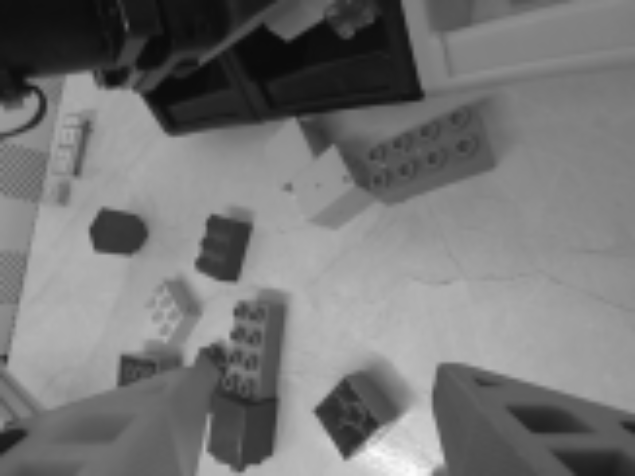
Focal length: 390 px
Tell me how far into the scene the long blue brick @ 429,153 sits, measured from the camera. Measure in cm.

20.2 cm

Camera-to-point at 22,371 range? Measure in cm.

55.9 cm

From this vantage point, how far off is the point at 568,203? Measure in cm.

18.1 cm

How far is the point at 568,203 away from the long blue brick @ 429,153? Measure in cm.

6.9 cm

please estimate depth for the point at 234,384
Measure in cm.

26.5 cm

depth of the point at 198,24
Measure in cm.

13.6 cm

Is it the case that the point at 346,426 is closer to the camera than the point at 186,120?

Yep

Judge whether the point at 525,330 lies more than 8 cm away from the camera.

Yep

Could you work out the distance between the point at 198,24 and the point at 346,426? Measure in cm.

20.9 cm

